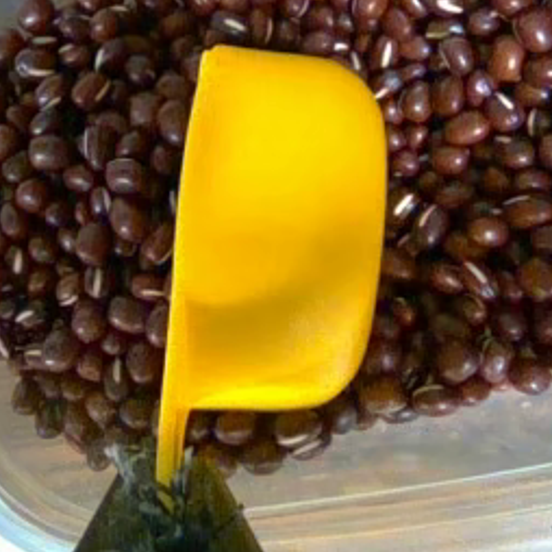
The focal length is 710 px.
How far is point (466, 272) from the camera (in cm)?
11.9
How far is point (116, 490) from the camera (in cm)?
8.0
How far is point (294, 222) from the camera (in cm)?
10.1
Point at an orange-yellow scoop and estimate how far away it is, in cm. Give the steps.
Location: (283, 177)
Endpoints: (264, 409), (294, 54)
Size in pixels = sqrt((294 - 264)^2 + (409 - 54)^2) = 356 px
True size ≈ 5.5 cm
Depth = focal length * true size / size in pixels = 710 * 5.5 / 356 = 11.0 cm
